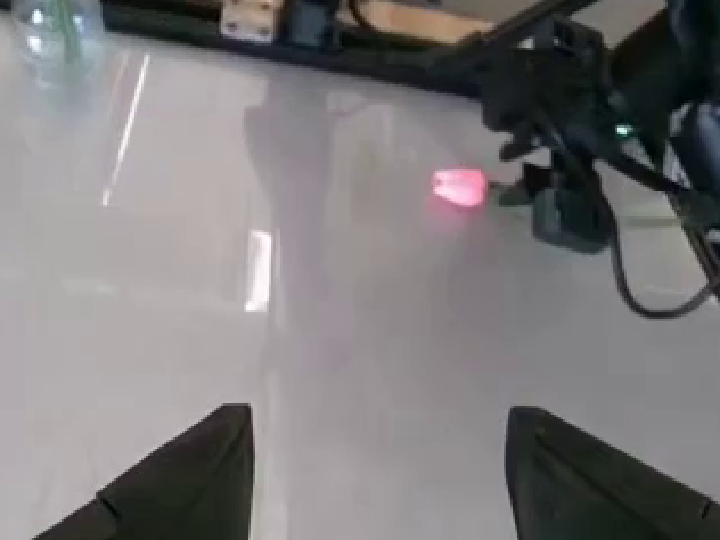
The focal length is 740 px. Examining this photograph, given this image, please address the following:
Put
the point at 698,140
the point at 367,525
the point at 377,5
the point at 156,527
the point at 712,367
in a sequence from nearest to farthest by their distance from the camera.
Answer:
the point at 156,527, the point at 367,525, the point at 698,140, the point at 712,367, the point at 377,5

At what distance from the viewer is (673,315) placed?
58.6 cm

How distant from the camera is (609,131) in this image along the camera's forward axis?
0.50 m

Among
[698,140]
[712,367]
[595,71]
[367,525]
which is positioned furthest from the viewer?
[712,367]

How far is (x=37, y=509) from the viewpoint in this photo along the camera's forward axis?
0.37 metres

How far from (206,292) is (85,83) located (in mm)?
249

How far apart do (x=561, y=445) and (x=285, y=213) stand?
0.49 meters

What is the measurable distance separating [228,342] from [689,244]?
17.13 inches

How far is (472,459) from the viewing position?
45.6cm

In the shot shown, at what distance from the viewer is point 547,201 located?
51.2 cm

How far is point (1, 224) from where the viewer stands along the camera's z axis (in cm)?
49.6

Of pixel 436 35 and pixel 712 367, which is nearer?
pixel 712 367

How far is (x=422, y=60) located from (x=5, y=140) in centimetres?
39.8

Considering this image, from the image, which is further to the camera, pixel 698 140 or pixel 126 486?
pixel 698 140

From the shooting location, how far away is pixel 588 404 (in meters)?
0.51

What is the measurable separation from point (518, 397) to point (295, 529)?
0.19 m

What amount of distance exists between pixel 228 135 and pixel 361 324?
22.1cm

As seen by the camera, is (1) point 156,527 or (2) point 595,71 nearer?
(1) point 156,527

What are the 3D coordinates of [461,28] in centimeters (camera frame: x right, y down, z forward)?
(11.4, -27.4, 86.6)

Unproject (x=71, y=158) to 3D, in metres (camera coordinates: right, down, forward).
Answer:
(-0.221, -0.085, 0.560)

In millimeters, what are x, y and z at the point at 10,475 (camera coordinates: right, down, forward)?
(-186, 109, 375)

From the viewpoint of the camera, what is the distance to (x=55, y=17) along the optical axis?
57.2 centimetres

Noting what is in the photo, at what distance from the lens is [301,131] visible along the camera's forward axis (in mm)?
654
